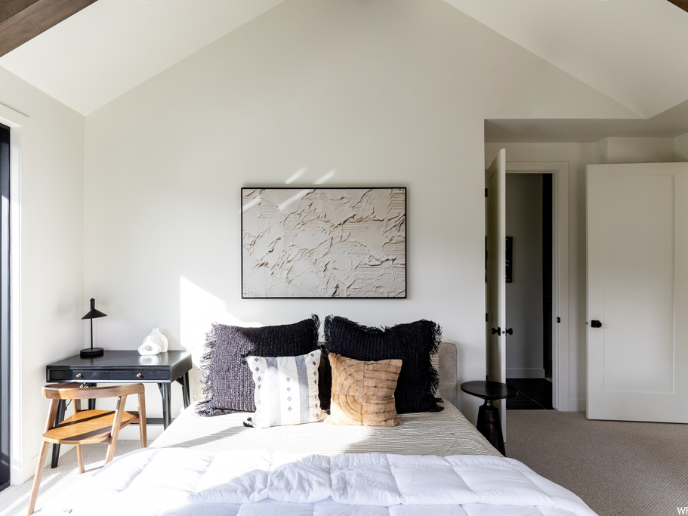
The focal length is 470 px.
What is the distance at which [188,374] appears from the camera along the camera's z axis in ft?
10.4

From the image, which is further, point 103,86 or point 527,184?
point 527,184

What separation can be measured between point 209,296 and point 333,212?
3.46 feet

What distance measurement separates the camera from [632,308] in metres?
3.88

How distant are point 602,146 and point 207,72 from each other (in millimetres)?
3295

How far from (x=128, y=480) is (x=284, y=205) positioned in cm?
199

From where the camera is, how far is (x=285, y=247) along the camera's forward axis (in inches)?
127

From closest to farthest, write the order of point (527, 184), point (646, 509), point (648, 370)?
1. point (646, 509)
2. point (648, 370)
3. point (527, 184)

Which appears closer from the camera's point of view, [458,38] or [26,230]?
[26,230]

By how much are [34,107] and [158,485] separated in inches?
93.8

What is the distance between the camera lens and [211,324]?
3.21 metres

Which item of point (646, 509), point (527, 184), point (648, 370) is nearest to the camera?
point (646, 509)

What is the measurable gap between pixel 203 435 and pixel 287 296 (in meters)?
1.14

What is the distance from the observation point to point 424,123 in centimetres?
330

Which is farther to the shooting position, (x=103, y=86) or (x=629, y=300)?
(x=629, y=300)

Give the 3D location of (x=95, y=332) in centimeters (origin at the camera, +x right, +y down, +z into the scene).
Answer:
(-177, 53, 327)

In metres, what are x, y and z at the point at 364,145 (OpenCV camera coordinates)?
(0.14, -0.79, 3.29)

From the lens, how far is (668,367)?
3.85m

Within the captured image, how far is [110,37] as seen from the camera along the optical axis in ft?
9.03

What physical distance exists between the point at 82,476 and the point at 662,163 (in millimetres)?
4701

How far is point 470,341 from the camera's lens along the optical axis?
331 cm

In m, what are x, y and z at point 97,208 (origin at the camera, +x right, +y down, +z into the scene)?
(-1.76, -0.35, 3.26)

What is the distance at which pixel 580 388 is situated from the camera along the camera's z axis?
13.8ft
